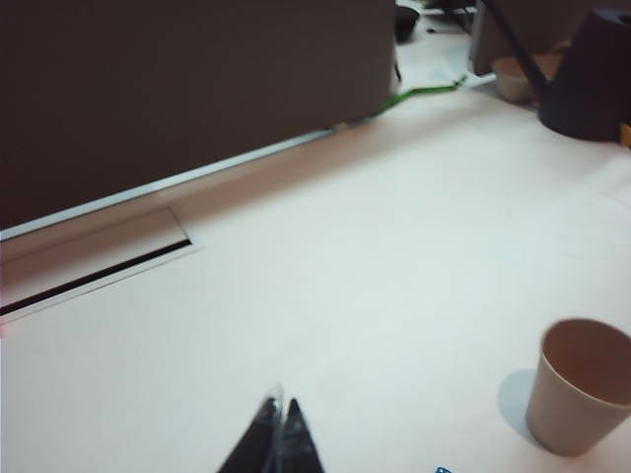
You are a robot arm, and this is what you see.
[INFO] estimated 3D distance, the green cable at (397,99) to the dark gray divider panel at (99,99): 53.2 cm
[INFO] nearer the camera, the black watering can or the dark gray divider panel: the dark gray divider panel
